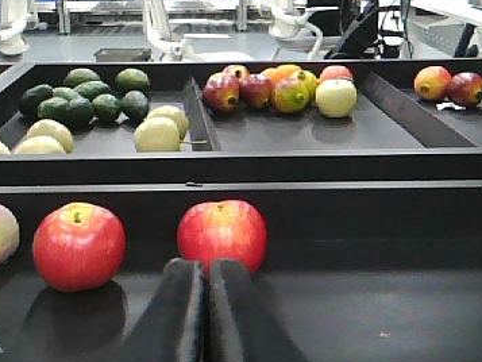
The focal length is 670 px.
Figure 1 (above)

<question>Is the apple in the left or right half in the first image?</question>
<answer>Left</answer>
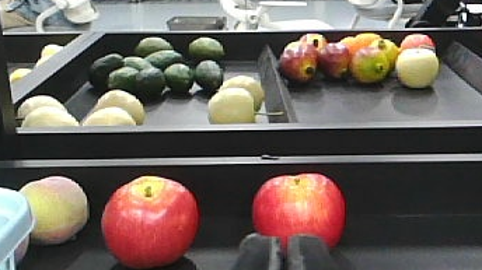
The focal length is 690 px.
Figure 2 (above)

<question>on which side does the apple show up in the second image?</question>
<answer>Left</answer>
